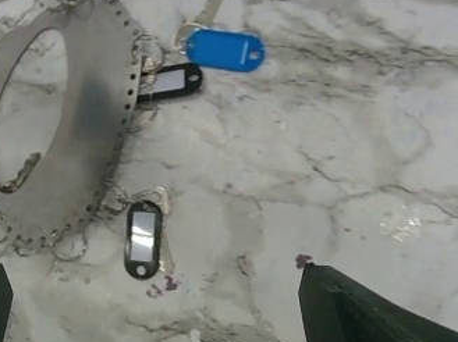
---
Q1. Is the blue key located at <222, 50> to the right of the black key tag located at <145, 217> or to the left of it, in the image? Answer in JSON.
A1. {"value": "right"}

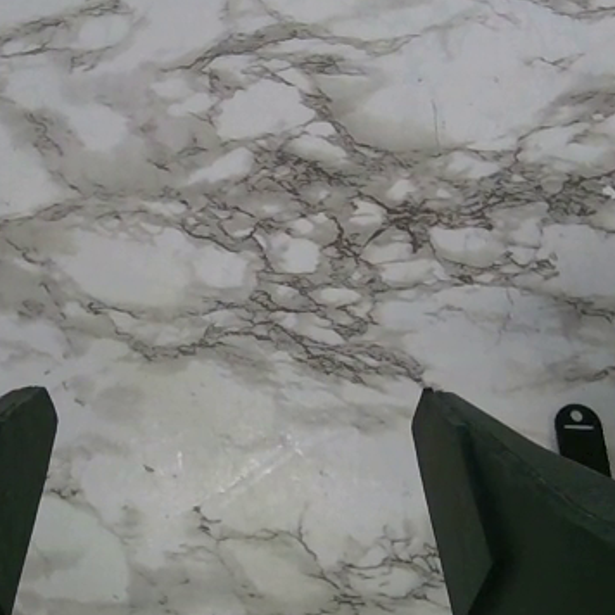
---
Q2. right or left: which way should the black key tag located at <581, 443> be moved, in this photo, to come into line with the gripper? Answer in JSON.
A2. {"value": "left"}

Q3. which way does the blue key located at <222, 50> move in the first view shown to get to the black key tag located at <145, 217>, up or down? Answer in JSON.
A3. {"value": "down"}

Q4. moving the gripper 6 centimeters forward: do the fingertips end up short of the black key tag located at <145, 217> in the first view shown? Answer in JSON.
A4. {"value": true}

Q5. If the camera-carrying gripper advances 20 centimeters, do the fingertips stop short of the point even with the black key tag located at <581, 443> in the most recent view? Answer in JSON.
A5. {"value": false}

